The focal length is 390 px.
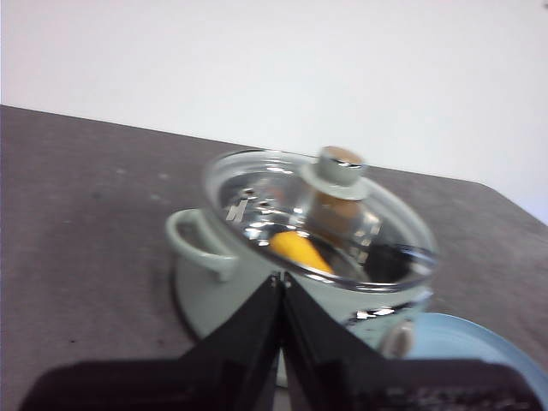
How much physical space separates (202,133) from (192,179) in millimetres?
219

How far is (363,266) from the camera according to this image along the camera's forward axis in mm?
461

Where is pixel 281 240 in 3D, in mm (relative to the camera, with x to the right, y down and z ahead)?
(1, 37, 416)

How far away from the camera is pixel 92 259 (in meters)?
0.419

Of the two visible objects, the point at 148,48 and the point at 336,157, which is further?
the point at 148,48

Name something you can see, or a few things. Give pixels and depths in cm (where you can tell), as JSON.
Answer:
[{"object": "steamer", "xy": [214, 282], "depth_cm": 31.5}, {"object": "lid", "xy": [321, 219]}, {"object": "yellow corn", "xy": [300, 251], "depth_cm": 39.9}]

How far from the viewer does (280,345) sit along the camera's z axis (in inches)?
4.70

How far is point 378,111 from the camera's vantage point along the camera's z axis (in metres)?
0.929

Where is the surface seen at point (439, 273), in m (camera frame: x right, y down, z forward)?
(0.252, 0.107, 0.619)

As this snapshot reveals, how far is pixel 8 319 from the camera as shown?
32.8cm

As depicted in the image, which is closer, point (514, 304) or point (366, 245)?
point (366, 245)

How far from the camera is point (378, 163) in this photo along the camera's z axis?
1.020 meters

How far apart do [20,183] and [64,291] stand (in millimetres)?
209

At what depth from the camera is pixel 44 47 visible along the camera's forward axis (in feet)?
2.117

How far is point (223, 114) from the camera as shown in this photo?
82.5cm

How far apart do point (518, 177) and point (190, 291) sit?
1.192m

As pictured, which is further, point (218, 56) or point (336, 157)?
point (218, 56)

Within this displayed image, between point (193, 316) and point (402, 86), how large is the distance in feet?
2.505
